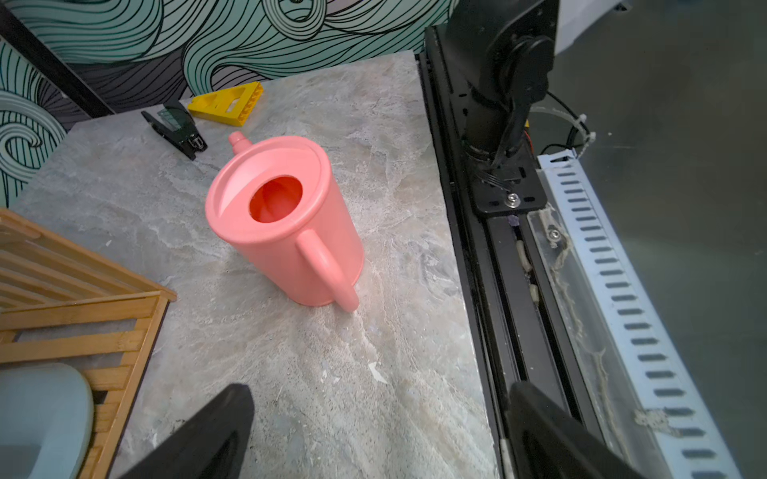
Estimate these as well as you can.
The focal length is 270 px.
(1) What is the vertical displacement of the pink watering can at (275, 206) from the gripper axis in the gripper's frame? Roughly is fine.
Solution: According to the wrist camera, the pink watering can at (275, 206) sits relative to the claw's center line at 18 mm up.
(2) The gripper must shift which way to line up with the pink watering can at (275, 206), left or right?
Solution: The pink watering can at (275, 206) is positioned to the gripper's left.
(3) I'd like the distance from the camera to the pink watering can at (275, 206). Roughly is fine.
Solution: The pink watering can at (275, 206) has a depth from the camera of 207 mm.
